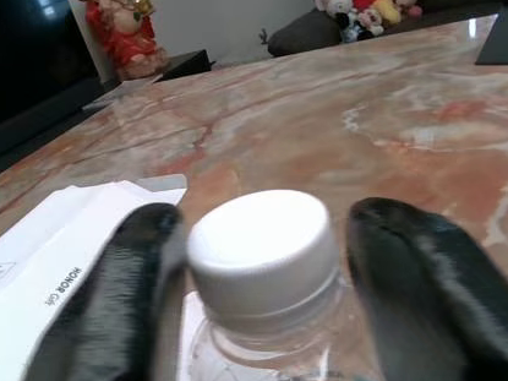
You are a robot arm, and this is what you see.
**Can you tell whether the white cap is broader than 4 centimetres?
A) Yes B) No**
B

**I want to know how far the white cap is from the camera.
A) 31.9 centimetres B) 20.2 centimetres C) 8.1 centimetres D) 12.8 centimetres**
C

